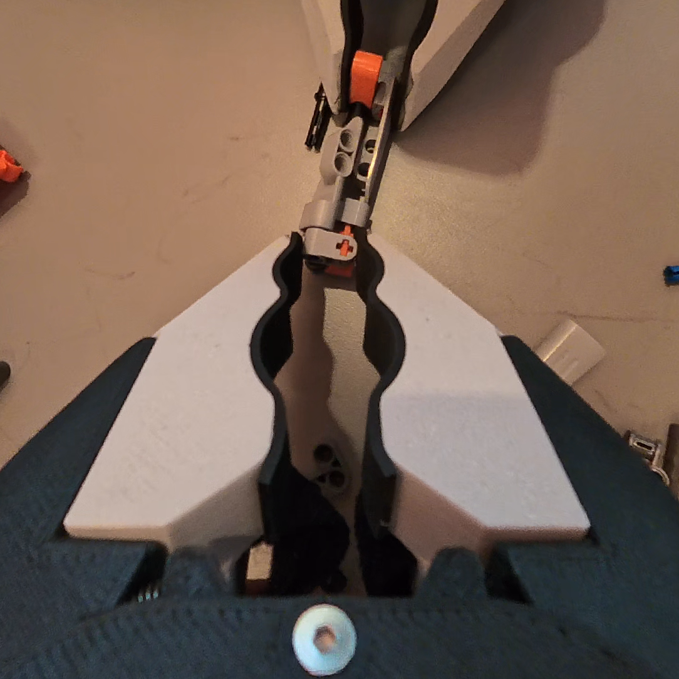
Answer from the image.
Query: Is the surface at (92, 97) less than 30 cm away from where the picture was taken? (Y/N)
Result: Y
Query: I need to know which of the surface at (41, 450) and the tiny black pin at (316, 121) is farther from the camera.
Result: the tiny black pin at (316, 121)
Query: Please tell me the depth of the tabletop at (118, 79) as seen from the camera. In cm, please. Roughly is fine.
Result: around 17 cm
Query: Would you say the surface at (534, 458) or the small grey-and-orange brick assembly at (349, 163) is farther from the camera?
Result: the small grey-and-orange brick assembly at (349, 163)
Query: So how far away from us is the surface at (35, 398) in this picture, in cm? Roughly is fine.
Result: around 17 cm
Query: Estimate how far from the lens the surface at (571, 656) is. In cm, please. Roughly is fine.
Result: around 5 cm
